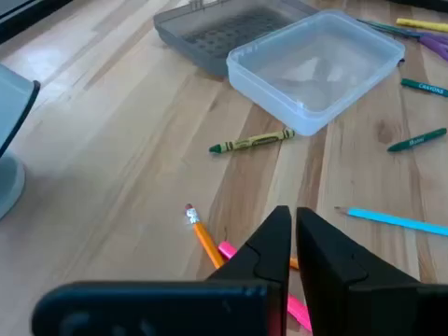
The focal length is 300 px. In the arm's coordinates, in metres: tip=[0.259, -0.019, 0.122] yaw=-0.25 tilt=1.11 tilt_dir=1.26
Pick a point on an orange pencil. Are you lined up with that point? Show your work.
Orange pencil: pixel (205, 240)
Spot straight below the gripper: (262, 329)
Error right in the picture ≈ -0.045 m
Error up in the picture ≈ 0.060 m
Picture right, in the arm's axes = (cos(yaw), sin(yaw)) = (cos(-0.25), sin(-0.25)) = (0.969, -0.247)
Picture up, in the arm's axes = (-sin(yaw), cos(yaw)) = (0.247, 0.969)
Move = error right * picture right + error up * picture up = -0.045 * (0.969, -0.247) + 0.060 * (0.247, 0.969) = (-0.029, 0.069) m
Target = tip + move = (0.259, -0.019) + (-0.029, 0.069) = (0.230, 0.050) m
Length of the move = sqrt((-0.029)^2 + 0.069^2) = 0.075 m
Lined up (within 0.02 m)? 0.075 >= 0.02, so no
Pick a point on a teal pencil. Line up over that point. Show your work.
Teal pencil: pixel (444, 232)
Spot straight below the gripper: (262, 329)
Error right in the picture ≈ 0.157 m
Error up in the picture ≈ 0.081 m
Picture right, in the arm's axes = (cos(yaw), sin(yaw)) = (cos(-0.25), sin(-0.25)) = (0.969, -0.247)
Picture up, in the arm's axes = (-sin(yaw), cos(yaw)) = (0.247, 0.969)
Move = error right * picture right + error up * picture up = 0.157 * (0.969, -0.247) + 0.081 * (0.247, 0.969) = (0.172, 0.040) m
Target = tip + move = (0.259, -0.019) + (0.172, 0.040) = (0.431, 0.021) m
Length of the move = sqrt(0.172^2 + 0.040^2) = 0.177 m
Lined up before the move (within 0.02 m)? 0.177 >= 0.02, so no
